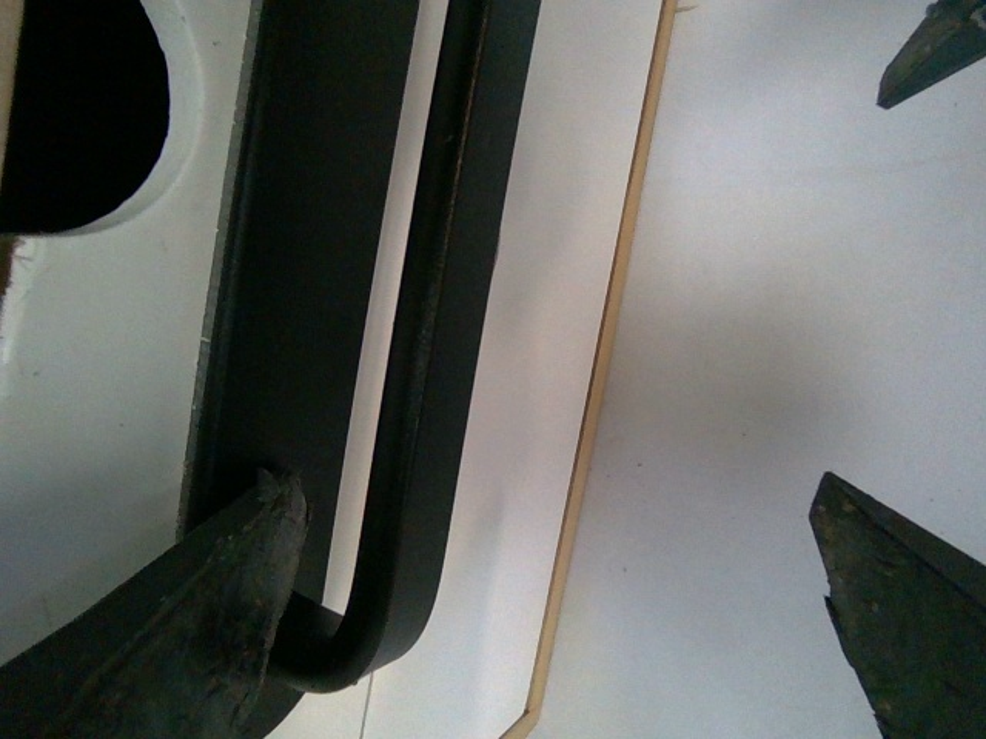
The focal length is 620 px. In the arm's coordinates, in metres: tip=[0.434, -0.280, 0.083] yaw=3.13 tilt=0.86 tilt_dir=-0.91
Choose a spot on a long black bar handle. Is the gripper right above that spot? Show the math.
Long black bar handle: at (418, 354)
Where the gripper would land: (745, 471)
Error right in the image ≈ -0.003 m
Error up in the image ≈ 0.019 m
Image right, in the arm's axes = (cos(yaw), sin(yaw)) = (cos(3.13), sin(3.13)) = (-1.000, 0.012)
Image up, in the arm's axes = (-sin(yaw), cos(yaw)) = (-0.012, -1.000)
Move = error right × image right + error up × image up = -0.003 × (-1.000, 0.012) + 0.019 × (-0.012, -1.000) = (0.003, -0.019) m
Goal = tip + move = (0.434, -0.280) + (0.003, -0.019) = (0.437, -0.299) m
Length of the move = √(0.003² + (-0.019)²) = 0.019 m
Lined up (within 0.02 m)? 0.019 < 0.02, so yes
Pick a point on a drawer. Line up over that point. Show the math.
Drawer: at (93, 387)
Where the gripper would land: (745, 471)
Error right in the image ≈ -0.038 m
Error up in the image ≈ 0.014 m
Image right, in the arm's axes = (cos(yaw), sin(yaw)) = (cos(3.13), sin(3.13)) = (-1.000, 0.012)
Image up, in the arm's axes = (-sin(yaw), cos(yaw)) = (-0.012, -1.000)
Move = error right × image right + error up × image up = -0.038 × (-1.000, 0.012) + 0.014 × (-0.012, -1.000) = (0.038, -0.014) m
Goal = tip + move = (0.434, -0.280) + (0.038, -0.014) = (0.472, -0.294) m
Length of the move = √(0.038² + (-0.014)²) = 0.040 m
Lined up to begin with (within 0.02 m)? 0.040 ≥ 0.02, so no
